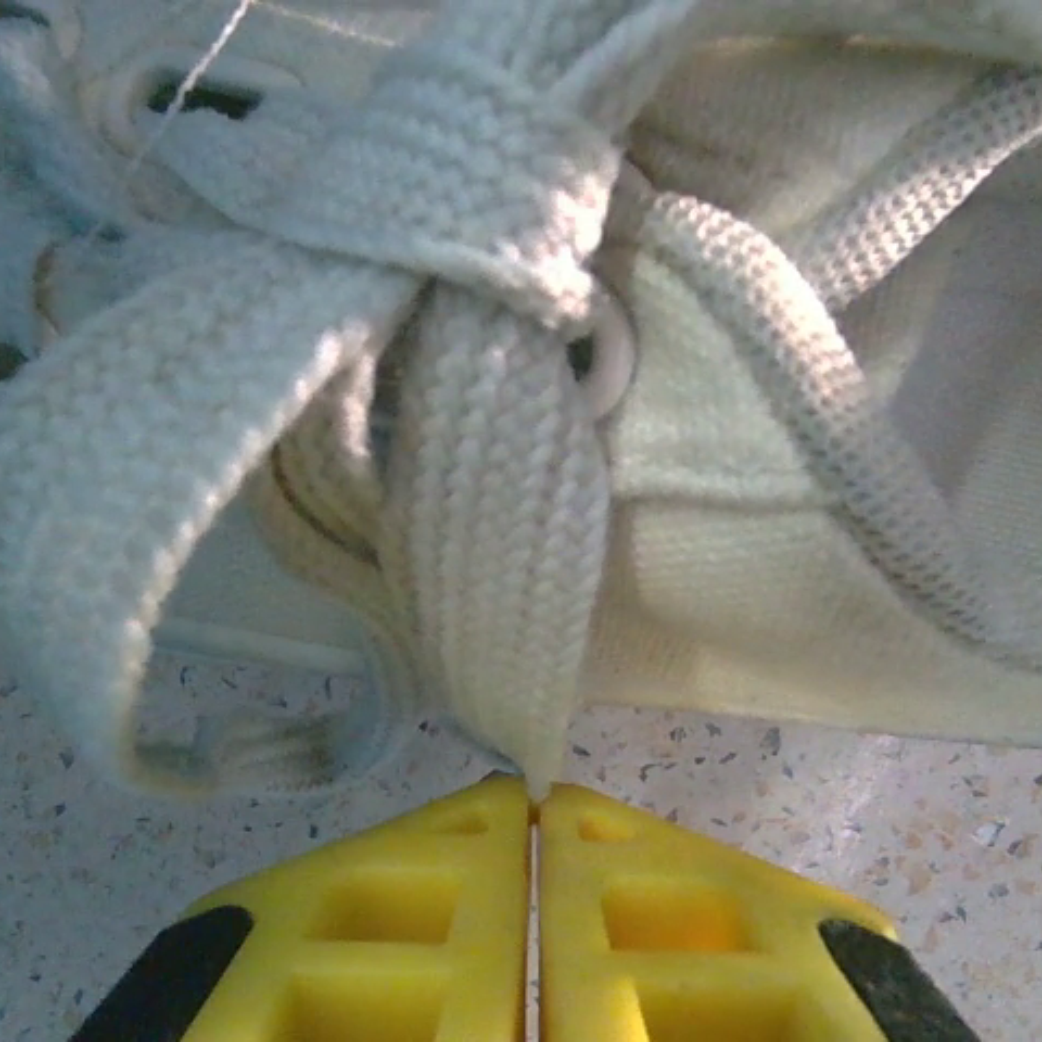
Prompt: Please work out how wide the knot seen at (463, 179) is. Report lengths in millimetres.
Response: About 13 mm.

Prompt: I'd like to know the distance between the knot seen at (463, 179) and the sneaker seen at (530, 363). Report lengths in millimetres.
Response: About 12 mm.

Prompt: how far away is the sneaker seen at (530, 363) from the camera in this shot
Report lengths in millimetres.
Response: About 56 mm.

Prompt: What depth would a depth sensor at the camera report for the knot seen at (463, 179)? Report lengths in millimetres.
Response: About 53 mm.

